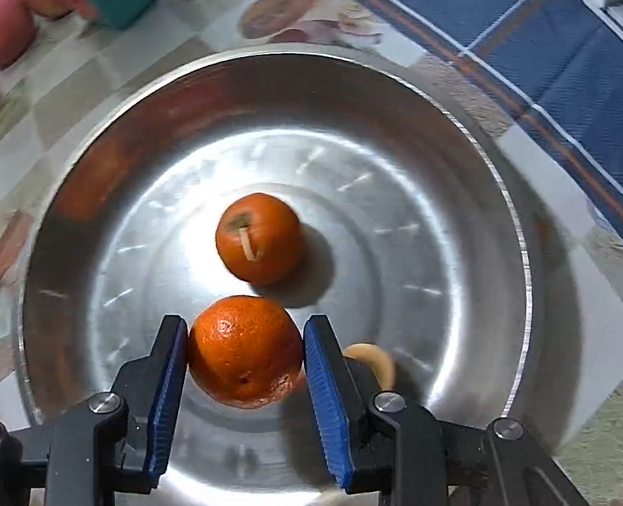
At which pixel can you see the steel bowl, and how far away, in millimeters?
(454, 199), 161 millimeters

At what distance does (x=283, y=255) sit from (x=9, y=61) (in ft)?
1.155

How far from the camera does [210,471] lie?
0.158m

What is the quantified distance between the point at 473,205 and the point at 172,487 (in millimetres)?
175

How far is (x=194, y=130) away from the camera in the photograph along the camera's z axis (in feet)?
0.646

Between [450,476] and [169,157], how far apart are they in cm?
19.1

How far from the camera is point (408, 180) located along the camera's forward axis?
0.175 m

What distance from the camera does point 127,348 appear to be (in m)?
0.181

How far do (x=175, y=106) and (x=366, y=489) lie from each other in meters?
0.187

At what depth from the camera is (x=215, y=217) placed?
192 mm

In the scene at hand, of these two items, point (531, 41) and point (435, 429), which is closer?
point (435, 429)

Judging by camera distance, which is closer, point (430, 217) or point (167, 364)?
point (167, 364)

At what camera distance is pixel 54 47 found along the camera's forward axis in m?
0.270

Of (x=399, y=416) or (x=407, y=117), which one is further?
(x=407, y=117)

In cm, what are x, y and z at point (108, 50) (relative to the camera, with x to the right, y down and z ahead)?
(-14.7, -15.1, 24.8)

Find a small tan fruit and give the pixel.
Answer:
(371, 360)

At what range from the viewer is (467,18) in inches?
7.78

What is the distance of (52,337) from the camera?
0.558 ft

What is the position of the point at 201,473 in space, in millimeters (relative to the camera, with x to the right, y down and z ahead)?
(-45, 100, 158)
